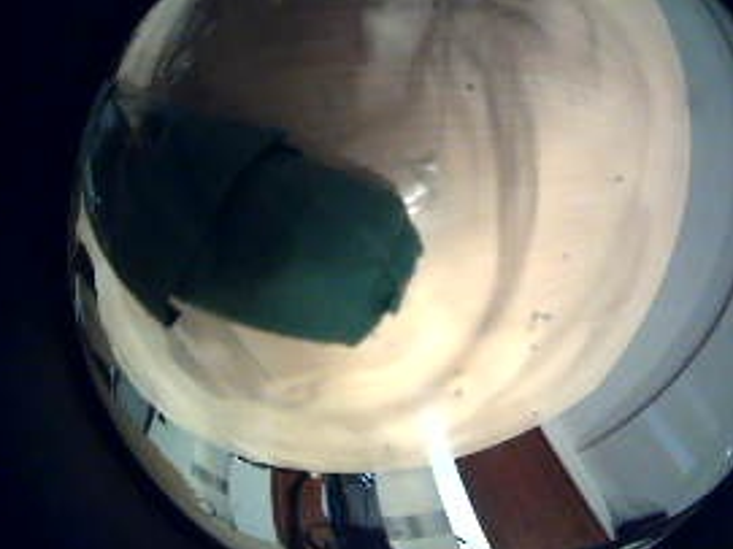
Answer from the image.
deeper object, point (593, 361) vs point (531, 306) = point (593, 361)
farther from lens, point (604, 177) or point (501, 415) = point (501, 415)
depth of point (536, 409) = 135mm
point (415, 215) camera distance = 50mm
point (499, 228) z distance from camera = 50mm
